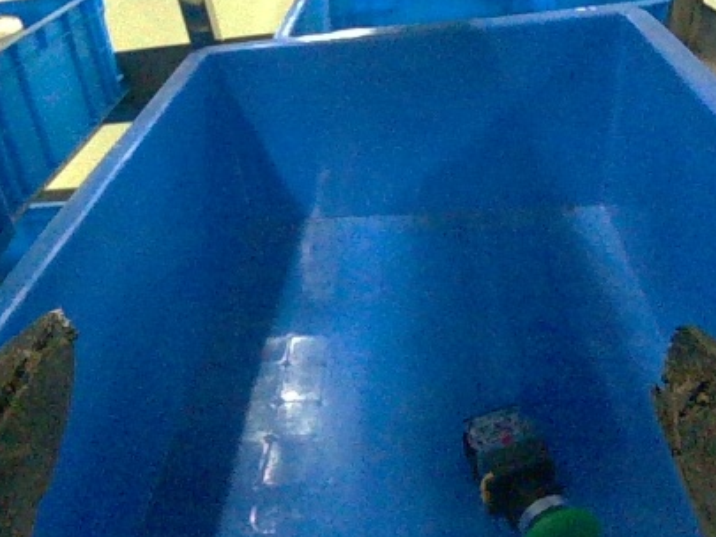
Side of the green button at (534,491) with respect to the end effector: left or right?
Right
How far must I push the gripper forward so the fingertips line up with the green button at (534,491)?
146 mm
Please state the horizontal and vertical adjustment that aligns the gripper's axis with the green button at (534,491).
Right by 102 mm, down by 232 mm
